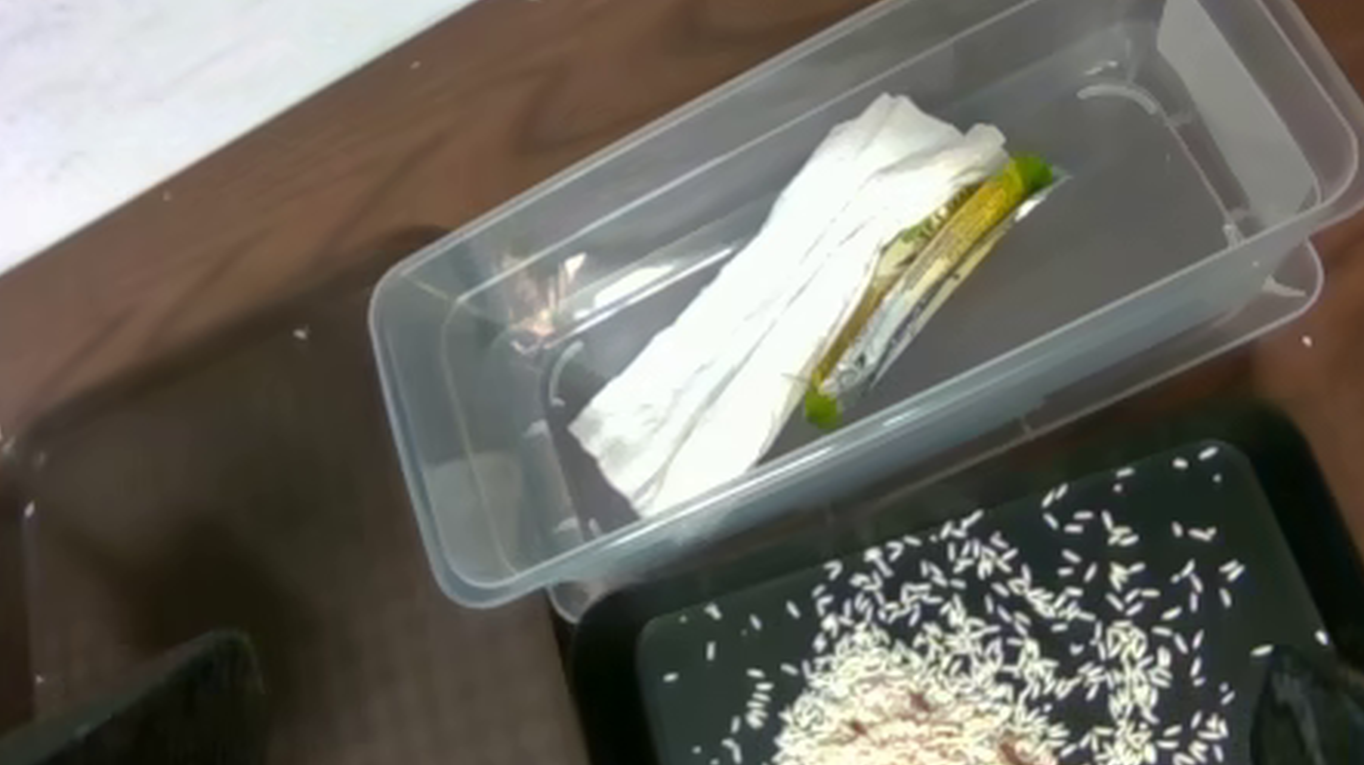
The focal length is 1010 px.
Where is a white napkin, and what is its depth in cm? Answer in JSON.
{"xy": [677, 424], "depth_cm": 40.9}
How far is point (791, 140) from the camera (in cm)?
38.7
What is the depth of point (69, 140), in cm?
51.1
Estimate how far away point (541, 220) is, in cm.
37.9
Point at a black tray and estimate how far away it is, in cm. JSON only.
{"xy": [643, 714], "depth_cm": 40.1}
